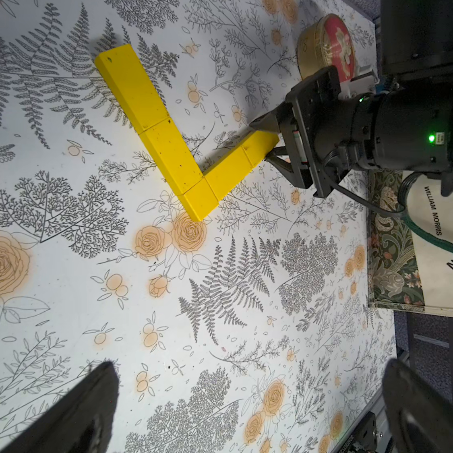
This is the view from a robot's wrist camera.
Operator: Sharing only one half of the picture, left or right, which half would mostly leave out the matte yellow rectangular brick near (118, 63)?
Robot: right
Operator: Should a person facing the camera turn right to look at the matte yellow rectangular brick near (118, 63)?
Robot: yes
